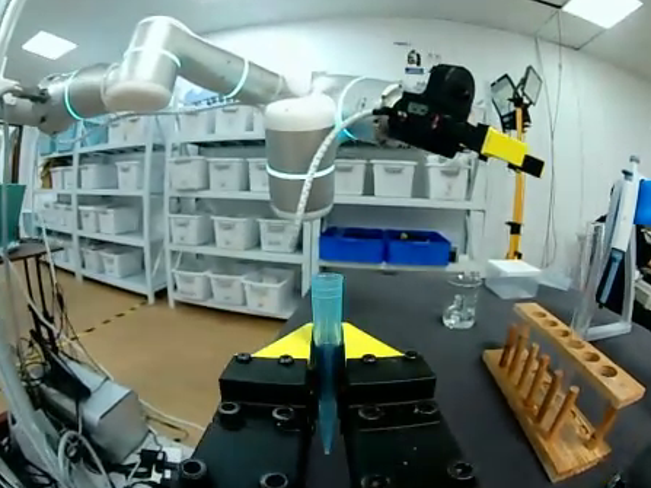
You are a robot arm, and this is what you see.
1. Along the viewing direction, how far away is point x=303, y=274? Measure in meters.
Point x=303, y=274 sits about 2.06 meters away.
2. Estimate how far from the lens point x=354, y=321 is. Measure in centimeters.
Estimated at 53 centimeters.
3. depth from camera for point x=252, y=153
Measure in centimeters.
Close to 244 centimeters.
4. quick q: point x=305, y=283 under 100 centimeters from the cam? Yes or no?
No.
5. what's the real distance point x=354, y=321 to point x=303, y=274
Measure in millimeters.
About 1538 millimeters.
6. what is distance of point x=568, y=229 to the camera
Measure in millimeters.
That's 2143 millimeters.
